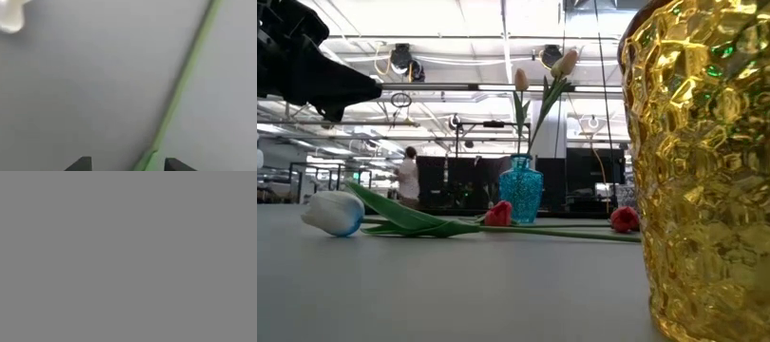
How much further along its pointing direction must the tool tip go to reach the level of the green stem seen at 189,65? 1.7 inches.
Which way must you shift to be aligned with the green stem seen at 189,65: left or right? Right.
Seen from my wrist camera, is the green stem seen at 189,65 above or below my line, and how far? Up by 1.4 inches.
